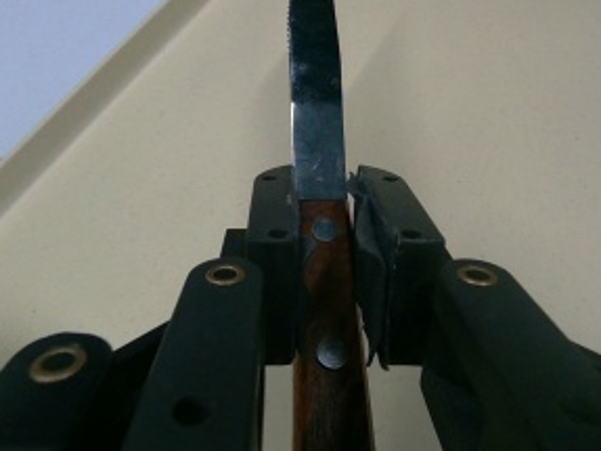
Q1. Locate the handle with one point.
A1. x=327, y=288

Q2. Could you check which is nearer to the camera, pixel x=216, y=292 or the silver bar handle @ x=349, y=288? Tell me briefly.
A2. I don't see a silver bar handle.

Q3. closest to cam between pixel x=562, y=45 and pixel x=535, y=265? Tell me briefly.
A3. Measured from the camera, the closer of pixel x=562, y=45 and pixel x=535, y=265 is pixel x=535, y=265.

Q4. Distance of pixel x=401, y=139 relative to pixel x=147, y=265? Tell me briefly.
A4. Going straight from pixel x=147, y=265 to pixel x=401, y=139 covers 100 mm.

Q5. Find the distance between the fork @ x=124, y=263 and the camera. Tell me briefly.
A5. I can't see the fork here.

